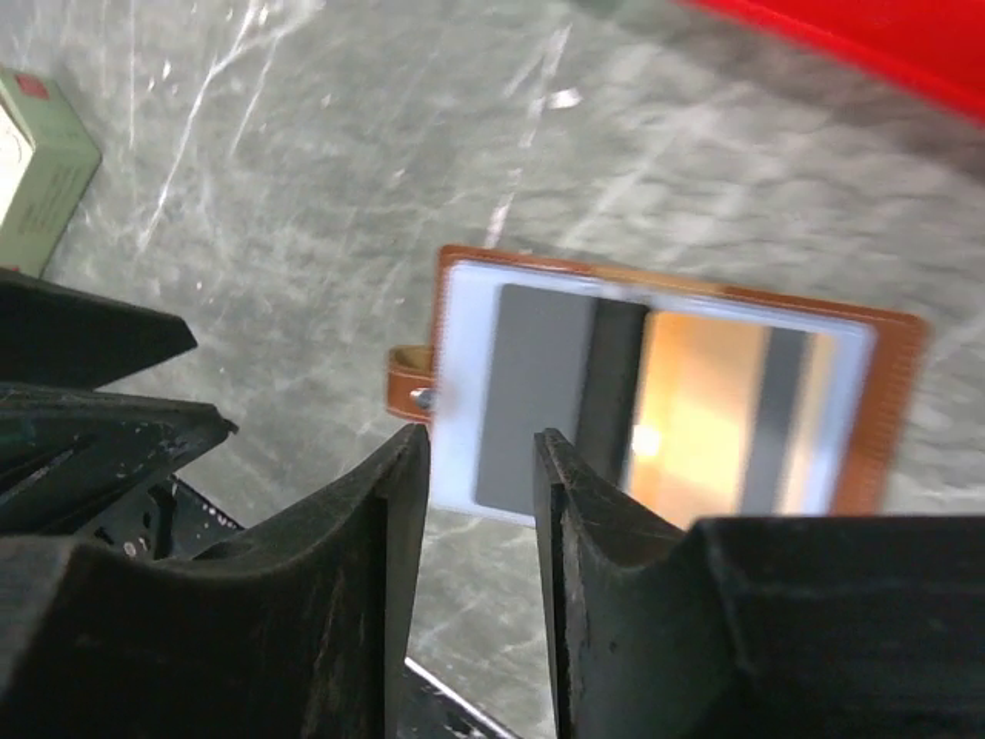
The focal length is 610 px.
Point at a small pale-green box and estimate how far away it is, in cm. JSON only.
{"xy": [50, 157], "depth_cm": 30.2}
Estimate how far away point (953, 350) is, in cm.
17.1
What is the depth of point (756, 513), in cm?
19.6
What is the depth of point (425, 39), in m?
0.225
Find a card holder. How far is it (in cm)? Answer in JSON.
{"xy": [867, 388], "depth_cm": 17.9}
